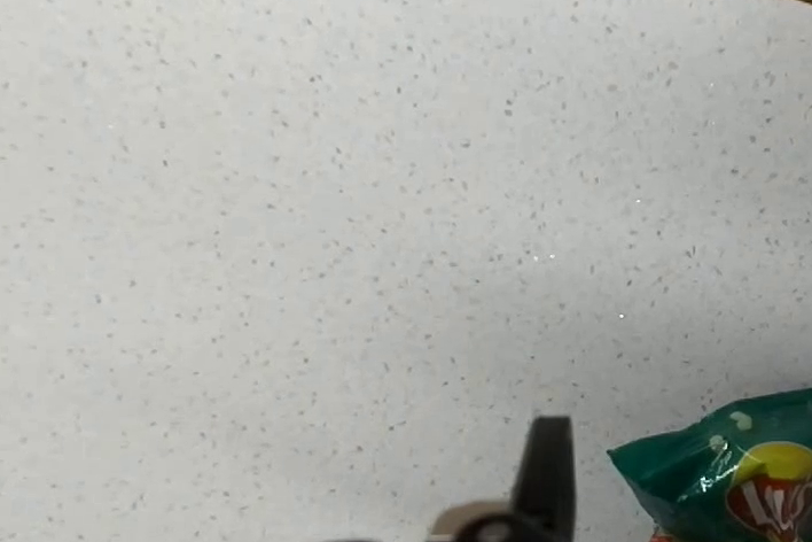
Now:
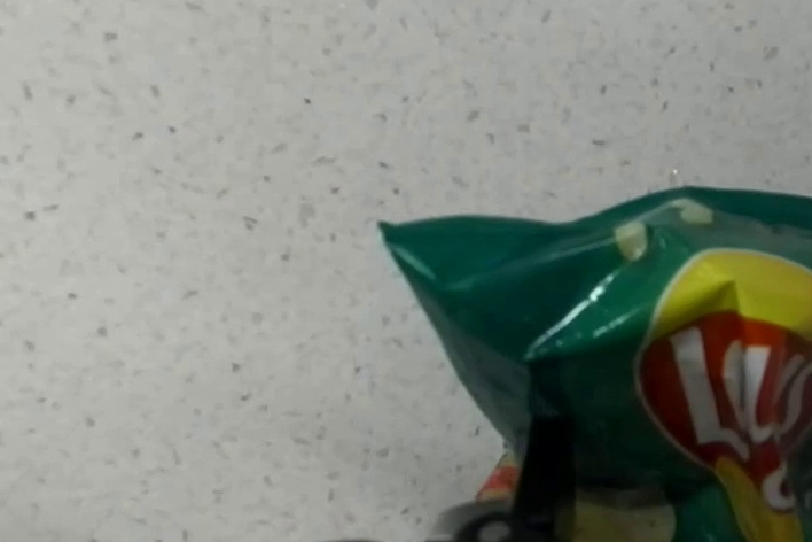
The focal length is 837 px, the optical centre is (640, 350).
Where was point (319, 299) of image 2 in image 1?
hidden
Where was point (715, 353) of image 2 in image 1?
[760, 490]
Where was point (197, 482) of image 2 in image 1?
out of view
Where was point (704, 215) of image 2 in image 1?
[748, 422]
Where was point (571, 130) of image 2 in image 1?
[671, 357]
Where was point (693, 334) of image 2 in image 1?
[750, 483]
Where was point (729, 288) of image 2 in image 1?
[763, 465]
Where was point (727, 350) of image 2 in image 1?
[766, 489]
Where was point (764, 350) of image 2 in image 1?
[781, 491]
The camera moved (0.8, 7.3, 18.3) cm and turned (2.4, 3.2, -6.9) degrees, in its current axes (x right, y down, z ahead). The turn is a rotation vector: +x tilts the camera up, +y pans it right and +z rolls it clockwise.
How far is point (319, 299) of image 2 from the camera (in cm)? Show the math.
In image 1: hidden, so can't triangulate
Depth by eye ≈ 21.4 cm
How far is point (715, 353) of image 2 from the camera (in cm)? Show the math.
In image 1: (760, 490)
Lens distortion: small
With the camera's turn undone = (760, 490) rotated by (-2.4, -3.2, 6.9) degrees = (694, 536)
Shift in y = 536 − 353 = 183 px
Pixels from centre = 536 − 350 = 186 px
Depth = (focal length × move down − pixels from centre × move ahead) / shift = (837 × 7.3 − 186 × 18.3) / 183 = (6110.1 − 3403.8) / 183 = 2706.3 / 183 = 14.8 cm
